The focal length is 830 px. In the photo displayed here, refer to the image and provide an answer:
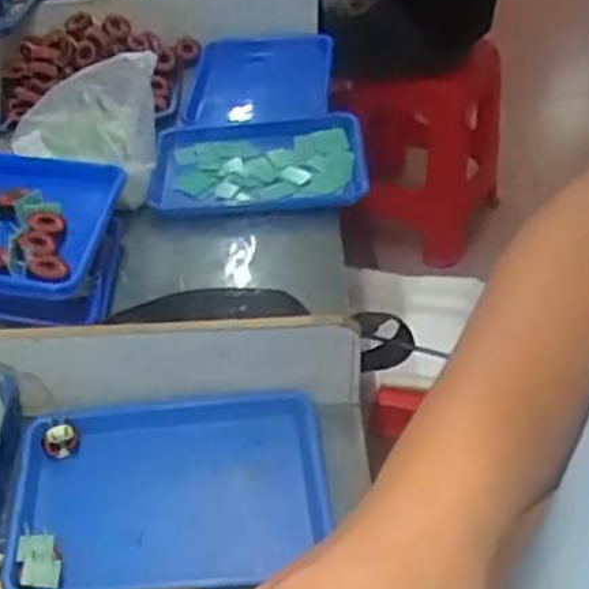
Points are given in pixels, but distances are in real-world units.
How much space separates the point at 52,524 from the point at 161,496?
12.3 cm

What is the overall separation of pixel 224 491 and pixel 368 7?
1.596 metres

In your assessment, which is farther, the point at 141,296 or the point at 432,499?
the point at 141,296

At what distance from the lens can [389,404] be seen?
4.469ft

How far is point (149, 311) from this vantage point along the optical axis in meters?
0.972

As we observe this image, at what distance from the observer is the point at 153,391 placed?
3.128 feet

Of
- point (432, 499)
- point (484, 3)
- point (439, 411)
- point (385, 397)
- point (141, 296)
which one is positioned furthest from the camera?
point (484, 3)

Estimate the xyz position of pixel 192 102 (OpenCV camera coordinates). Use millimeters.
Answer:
(-194, -353, 1607)

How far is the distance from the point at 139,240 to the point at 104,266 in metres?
0.118

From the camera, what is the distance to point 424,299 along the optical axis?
1.492 metres

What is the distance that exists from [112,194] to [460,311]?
637 mm

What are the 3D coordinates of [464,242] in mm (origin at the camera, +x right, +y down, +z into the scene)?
(480, -141, 2549)

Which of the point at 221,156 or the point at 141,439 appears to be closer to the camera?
the point at 141,439

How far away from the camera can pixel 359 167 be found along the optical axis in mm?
1342

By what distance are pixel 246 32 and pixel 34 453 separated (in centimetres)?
114.2

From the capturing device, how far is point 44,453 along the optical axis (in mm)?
915

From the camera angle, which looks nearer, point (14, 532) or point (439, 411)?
point (439, 411)

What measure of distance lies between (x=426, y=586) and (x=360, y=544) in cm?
2.8

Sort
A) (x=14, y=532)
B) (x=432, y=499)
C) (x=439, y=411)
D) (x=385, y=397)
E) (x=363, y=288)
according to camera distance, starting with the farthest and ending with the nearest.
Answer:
(x=363, y=288) > (x=385, y=397) > (x=14, y=532) > (x=439, y=411) > (x=432, y=499)

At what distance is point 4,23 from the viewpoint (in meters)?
1.592

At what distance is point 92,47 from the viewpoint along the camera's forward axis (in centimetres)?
157.7

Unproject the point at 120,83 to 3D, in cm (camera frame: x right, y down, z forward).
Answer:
(-27.1, -32.1, 131.5)

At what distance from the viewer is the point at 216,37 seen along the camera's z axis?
1773 mm
